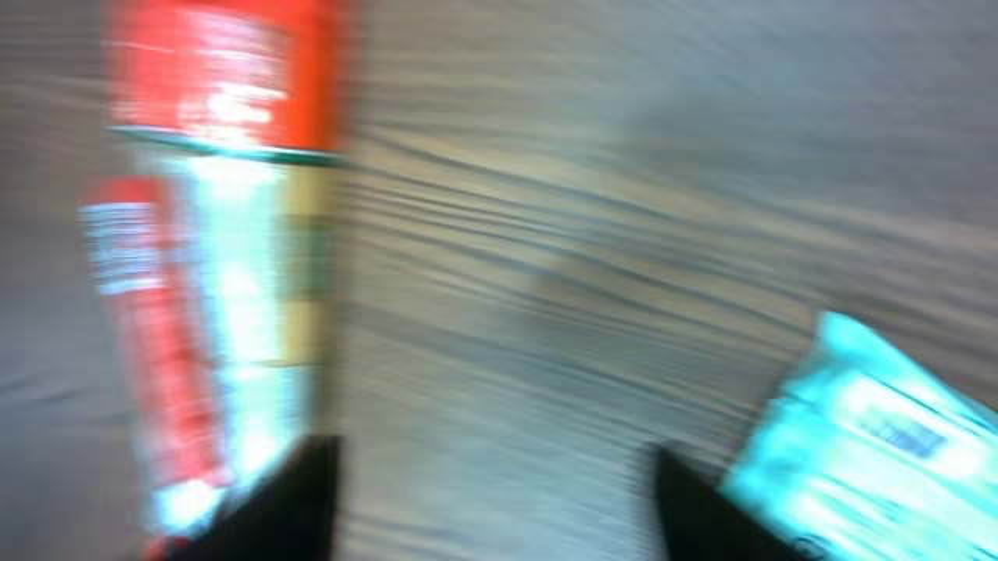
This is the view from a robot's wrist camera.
Query: Which direction, right or left, takes the gripper closer to the barcode at pixel (895,429)?
Result: Right.
Query: With the gripper camera fixed, should the green packet at pixel (864,472) be shifted right or left to centre it horizontally?
Result: Left.
